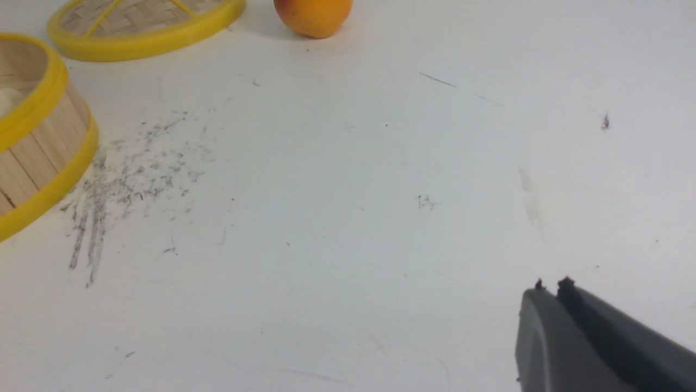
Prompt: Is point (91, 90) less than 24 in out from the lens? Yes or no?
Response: Yes.

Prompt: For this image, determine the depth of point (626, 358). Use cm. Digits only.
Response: 8.4

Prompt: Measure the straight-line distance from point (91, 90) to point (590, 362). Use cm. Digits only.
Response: 51.8

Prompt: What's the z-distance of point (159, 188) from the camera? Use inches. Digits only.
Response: 14.2

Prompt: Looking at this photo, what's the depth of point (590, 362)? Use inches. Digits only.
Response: 3.3

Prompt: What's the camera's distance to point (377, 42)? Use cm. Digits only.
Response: 47.9

